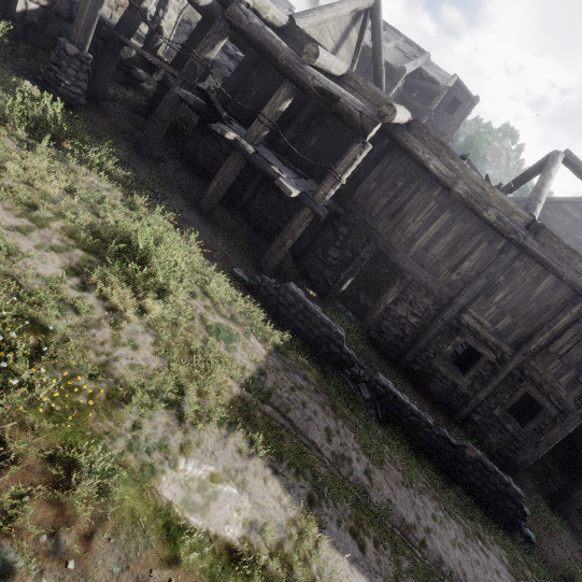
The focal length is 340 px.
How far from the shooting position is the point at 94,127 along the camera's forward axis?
914 cm

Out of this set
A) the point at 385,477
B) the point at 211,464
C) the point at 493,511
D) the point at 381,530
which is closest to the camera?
the point at 211,464

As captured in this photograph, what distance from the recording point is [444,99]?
82.4ft

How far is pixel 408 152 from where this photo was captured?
32.5ft

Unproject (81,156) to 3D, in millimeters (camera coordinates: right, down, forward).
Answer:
(-4075, -2597, 7012)

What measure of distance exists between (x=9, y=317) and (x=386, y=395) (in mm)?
6975

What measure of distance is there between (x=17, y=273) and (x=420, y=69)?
28639mm

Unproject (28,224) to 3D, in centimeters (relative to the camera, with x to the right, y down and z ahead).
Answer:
(-372, -93, 509)

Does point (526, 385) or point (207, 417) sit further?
point (526, 385)

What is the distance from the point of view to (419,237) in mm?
10286

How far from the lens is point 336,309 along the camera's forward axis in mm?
10974

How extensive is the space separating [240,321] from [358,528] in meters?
3.99

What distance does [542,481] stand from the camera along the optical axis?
11.8 m

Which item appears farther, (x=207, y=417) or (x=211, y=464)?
(x=207, y=417)

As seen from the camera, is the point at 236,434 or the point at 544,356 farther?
the point at 544,356

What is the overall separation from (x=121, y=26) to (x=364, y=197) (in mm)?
7855

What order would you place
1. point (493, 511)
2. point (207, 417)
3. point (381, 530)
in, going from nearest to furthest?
1. point (207, 417)
2. point (381, 530)
3. point (493, 511)

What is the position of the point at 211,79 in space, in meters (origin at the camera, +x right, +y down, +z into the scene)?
(-4.80, -12.84, 21.84)

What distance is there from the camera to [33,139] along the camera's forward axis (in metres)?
6.69

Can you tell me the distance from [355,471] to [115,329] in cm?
442

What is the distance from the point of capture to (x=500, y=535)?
7156 millimetres

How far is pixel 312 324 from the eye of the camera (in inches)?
314

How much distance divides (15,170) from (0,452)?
460cm
